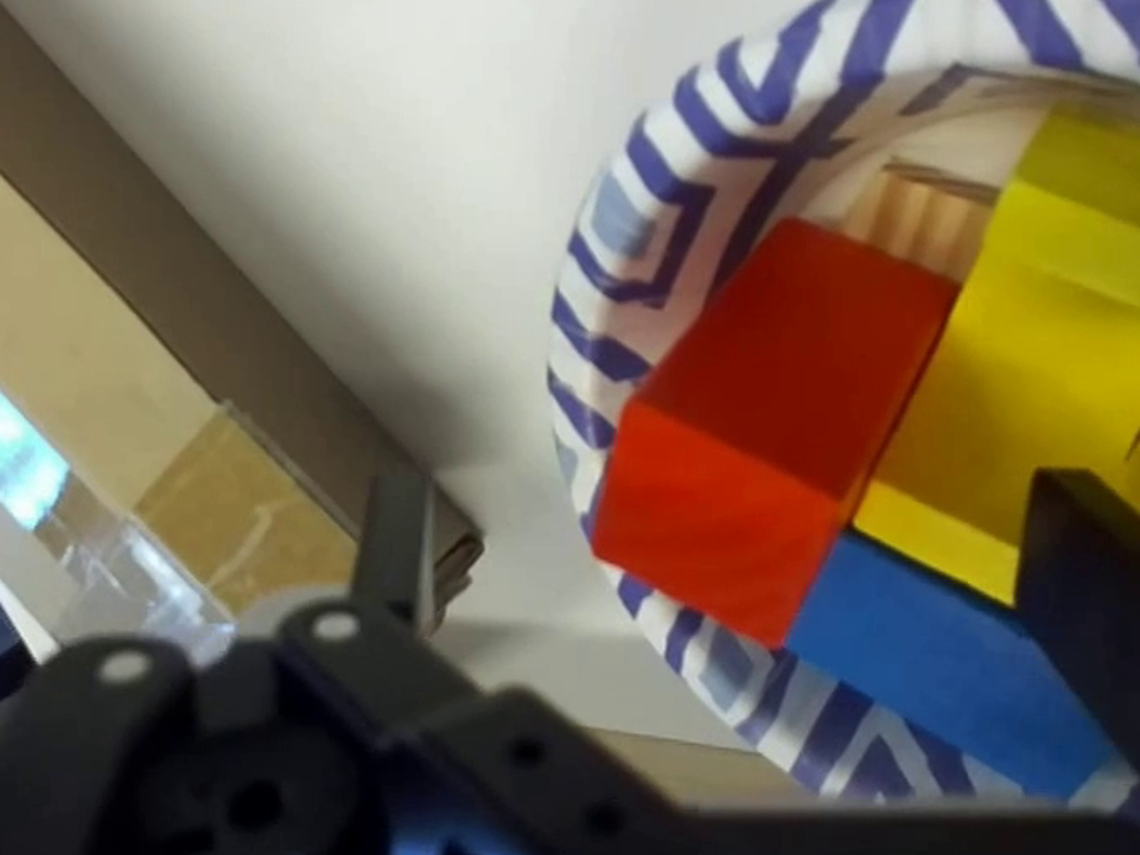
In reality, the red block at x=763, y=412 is 3.0 cm wide.
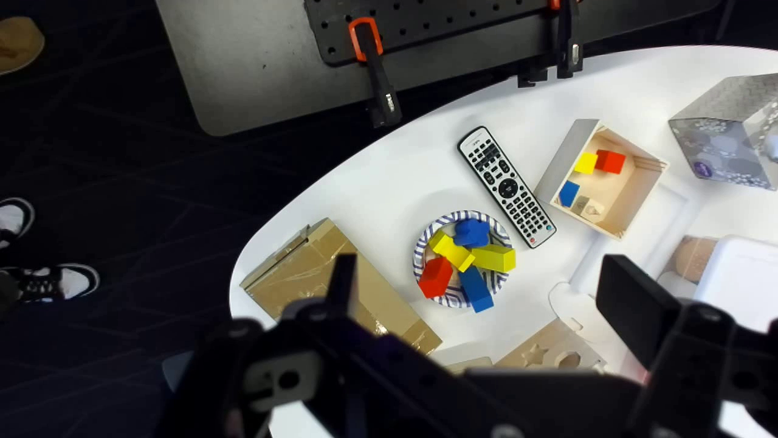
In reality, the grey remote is 5.0 cm wide.
